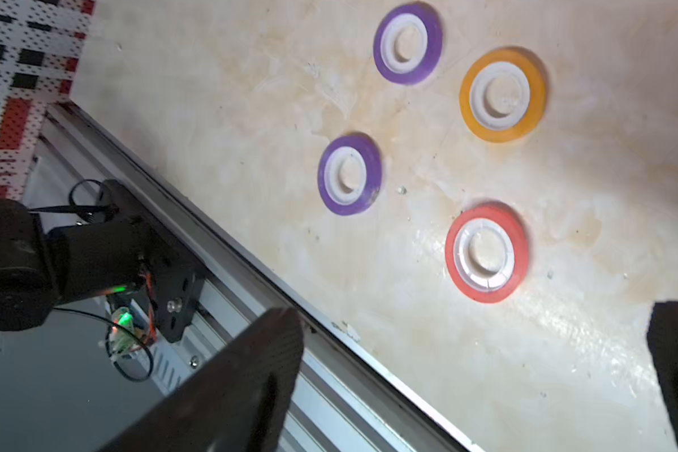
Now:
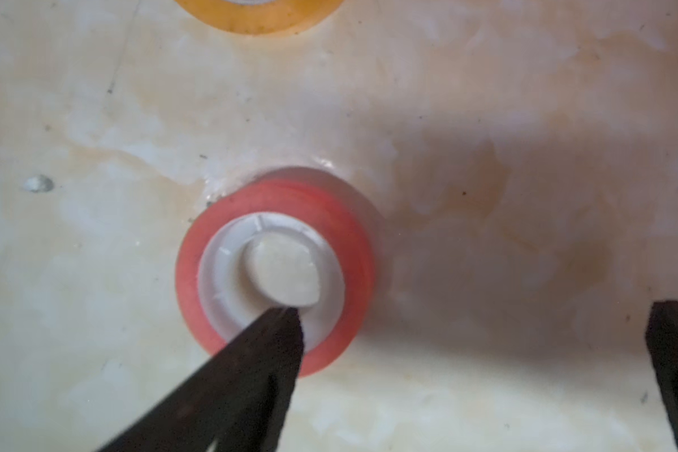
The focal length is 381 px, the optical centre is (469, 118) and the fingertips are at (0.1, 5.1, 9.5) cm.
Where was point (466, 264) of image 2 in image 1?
[575, 270]
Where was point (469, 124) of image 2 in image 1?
[583, 196]
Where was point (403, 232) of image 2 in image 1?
[545, 244]
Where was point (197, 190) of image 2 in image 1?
[458, 205]
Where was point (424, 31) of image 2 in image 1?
[566, 149]
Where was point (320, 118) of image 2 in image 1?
[514, 181]
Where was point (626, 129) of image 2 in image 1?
[670, 213]
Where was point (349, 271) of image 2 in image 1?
[516, 254]
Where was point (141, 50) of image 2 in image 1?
[448, 142]
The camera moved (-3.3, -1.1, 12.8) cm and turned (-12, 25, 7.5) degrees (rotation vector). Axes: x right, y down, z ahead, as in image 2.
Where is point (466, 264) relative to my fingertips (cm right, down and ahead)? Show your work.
Match in image 1: (575, 270)
Lens distortion: small, but non-square pixels can throw off triangulation
Estimated depth ~ 11.7 cm
Right of the camera ~ -0.1 cm
Down from the camera ~ 4.2 cm
Offset = (right, down, depth) - fingertips = (-0.1, 4.2, 11.7) - (0.1, 5.1, 9.5) = (-0.2, -0.9, 2.2) cm
Between the fingers? no
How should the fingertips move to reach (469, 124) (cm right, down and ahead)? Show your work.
Match in image 1: (583, 196)
Lens distortion: small
Without the rotation = (583, 196) rotated by (12, -25, -7.5) degrees = (416, 109)
Shift in x = 416 - 469 = -53 px
Pixels from centre = 416 - 469 = -53 px
Depth = (focal length * move right - pixels from centre * move ahead) / shift = (381 * (-3.3) - (-53) * 12.8) / (-53) = (-1257.3 - (-678.4)) / (-53) = -578.9 / (-53) = 10.9 cm
Right of the camera = (x - centre x) * depth / focal length = (469 - 469) * 10.9 / 381 = 0.0 cm
Down from the camera = (y - centre y) * depth / focal length = (124 - 118) * 10.9 / 381 = 0.2 cm
Offset = (right, down, depth) - fingertips = (0.0, 0.2, 10.9) - (0.1, 5.1, 9.5) = (-0.1, -4.9, 1.4) cm
Between the fingers? no
